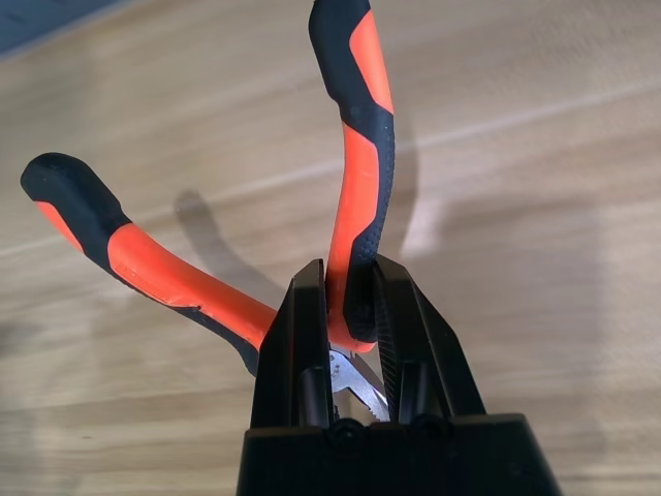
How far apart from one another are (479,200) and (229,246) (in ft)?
0.34

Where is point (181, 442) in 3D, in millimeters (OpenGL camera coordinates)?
(-65, -88, -182)

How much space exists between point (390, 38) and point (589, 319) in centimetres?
12.3

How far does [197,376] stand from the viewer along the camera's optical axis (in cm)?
18.1

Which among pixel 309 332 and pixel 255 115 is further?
pixel 255 115

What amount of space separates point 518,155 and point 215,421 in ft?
0.54

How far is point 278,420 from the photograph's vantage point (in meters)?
0.07

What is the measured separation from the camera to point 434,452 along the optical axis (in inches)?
2.40

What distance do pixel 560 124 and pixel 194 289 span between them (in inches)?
5.33

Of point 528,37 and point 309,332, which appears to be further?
point 528,37

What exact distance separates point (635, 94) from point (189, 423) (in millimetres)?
215

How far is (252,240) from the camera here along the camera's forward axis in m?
0.17

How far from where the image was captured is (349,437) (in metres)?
0.07

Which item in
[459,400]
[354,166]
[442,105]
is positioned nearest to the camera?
[459,400]

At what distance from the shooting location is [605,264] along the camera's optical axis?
0.449 feet

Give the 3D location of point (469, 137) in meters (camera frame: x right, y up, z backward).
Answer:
(0.053, 0.040, -0.150)

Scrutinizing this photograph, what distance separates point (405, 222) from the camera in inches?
6.17

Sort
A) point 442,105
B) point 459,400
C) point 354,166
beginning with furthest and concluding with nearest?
point 442,105 > point 354,166 > point 459,400

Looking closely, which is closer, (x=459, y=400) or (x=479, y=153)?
(x=459, y=400)

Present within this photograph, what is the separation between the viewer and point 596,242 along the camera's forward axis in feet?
0.45

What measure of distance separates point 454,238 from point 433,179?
0.02 meters

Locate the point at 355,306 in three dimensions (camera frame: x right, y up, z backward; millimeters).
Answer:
(9, -18, -127)

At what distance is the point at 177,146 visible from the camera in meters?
0.18
